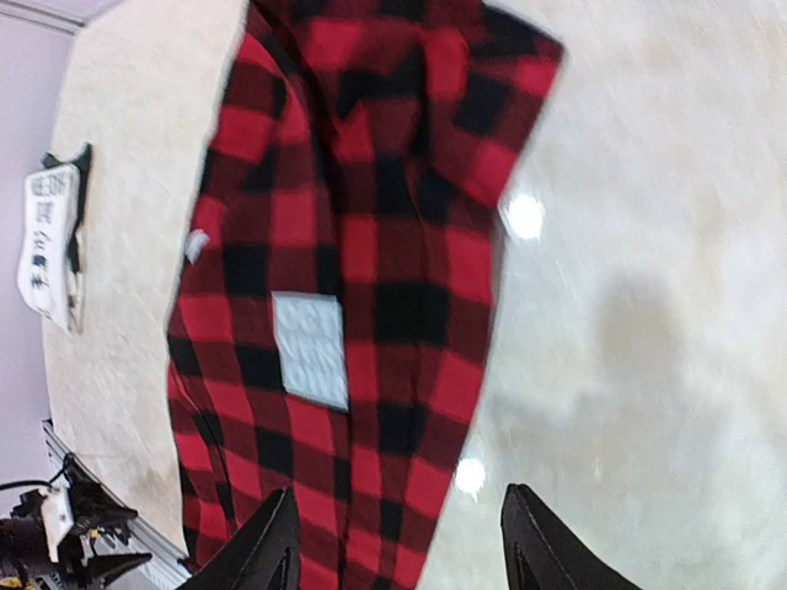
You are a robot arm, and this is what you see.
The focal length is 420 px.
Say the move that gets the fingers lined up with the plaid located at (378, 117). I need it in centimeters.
left 1.1 cm and up 8.4 cm
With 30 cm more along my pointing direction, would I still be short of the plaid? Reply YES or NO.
NO
